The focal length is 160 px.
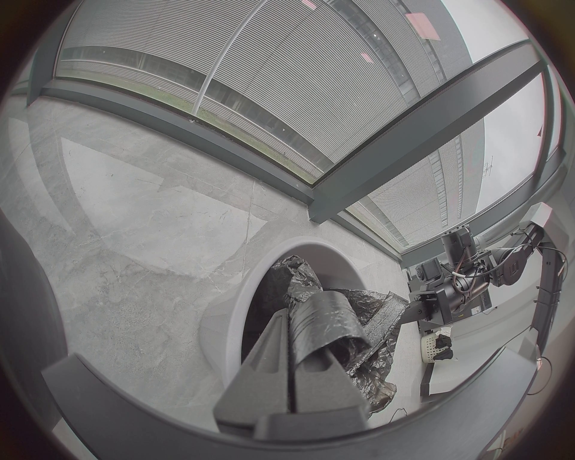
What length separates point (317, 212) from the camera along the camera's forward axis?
0.622 metres

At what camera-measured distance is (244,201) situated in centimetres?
46.0

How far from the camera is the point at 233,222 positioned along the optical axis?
40.4 centimetres

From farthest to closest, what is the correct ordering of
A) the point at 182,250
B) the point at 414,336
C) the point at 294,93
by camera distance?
the point at 414,336
the point at 294,93
the point at 182,250

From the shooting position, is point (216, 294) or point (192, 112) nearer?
point (216, 294)

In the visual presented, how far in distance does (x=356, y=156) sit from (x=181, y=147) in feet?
2.010

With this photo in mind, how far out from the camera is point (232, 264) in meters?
0.350

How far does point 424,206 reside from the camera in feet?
2.778

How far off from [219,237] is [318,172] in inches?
19.30

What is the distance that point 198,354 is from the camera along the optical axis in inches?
8.45

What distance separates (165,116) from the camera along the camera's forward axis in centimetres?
33.0

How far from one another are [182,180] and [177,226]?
0.136 meters

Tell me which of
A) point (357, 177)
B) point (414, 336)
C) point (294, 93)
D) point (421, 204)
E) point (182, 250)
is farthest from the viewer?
point (414, 336)

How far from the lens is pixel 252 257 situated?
0.395 meters

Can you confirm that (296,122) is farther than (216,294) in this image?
Yes

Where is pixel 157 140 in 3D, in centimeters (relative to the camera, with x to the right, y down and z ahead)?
(-38.3, -26.7, 33.5)

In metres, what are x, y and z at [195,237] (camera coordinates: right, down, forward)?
(-0.207, 0.014, 0.317)

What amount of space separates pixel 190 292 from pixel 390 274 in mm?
1351

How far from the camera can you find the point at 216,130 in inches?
17.61

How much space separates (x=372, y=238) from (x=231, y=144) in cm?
98.8

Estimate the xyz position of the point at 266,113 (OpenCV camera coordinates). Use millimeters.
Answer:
(-69, -383, 431)

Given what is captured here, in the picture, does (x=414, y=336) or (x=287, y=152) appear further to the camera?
(x=414, y=336)

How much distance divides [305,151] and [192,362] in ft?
2.282
